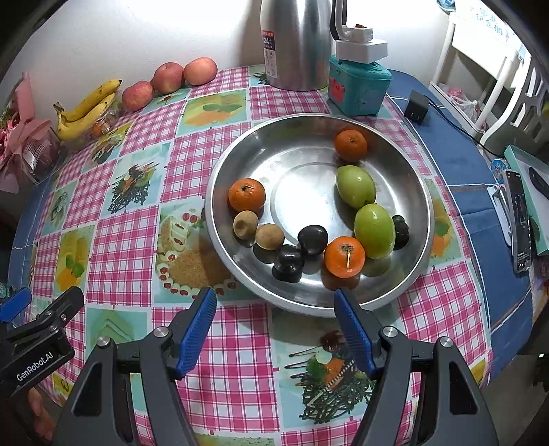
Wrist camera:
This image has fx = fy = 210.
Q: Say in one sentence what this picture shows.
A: A metal bowl holding assorted round and oval produce sits on a patterned tablecloth, with black gripper fingers reaching in from the bottom of the view.
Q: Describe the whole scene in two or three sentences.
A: A table covered with a fruit-printed patchwork cloth holds a large shiny bowl with orange, green, brown and dark items inside. Bananas and reddish round fruits lie toward the back left, near a tall metal container and a teal device. Black gripper fingers show along the lower edge, and a white chair stands at the upper right.
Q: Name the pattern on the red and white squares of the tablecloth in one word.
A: Gingham
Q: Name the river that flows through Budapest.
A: The Danube flows through Budapest.
Q: I need the actual distance from pixel (236,83) to the steel basin @ (404,165), not the on-screen one. I need it in cm. Just the number.
A: 34.6
